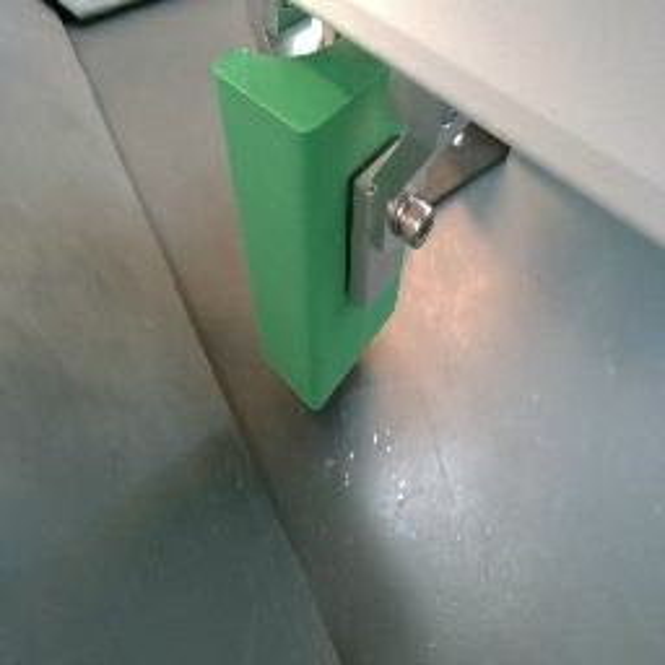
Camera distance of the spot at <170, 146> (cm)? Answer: 28.0 centimetres
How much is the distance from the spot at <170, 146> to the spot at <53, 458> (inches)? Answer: 8.1 inches
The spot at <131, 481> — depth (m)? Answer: 0.131 metres
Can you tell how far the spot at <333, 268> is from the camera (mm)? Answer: 142 millimetres
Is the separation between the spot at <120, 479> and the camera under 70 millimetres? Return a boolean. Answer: false
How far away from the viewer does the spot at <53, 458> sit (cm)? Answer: 11.9 centimetres
